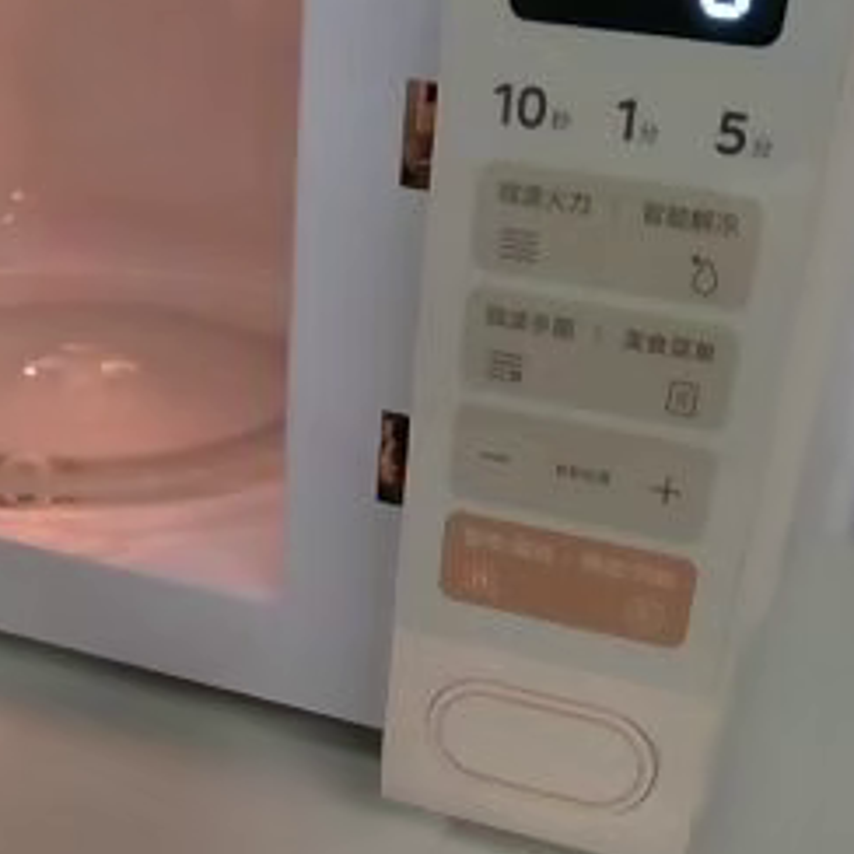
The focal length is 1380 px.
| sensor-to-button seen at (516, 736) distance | 341 mm |
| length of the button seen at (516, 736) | 57 mm |
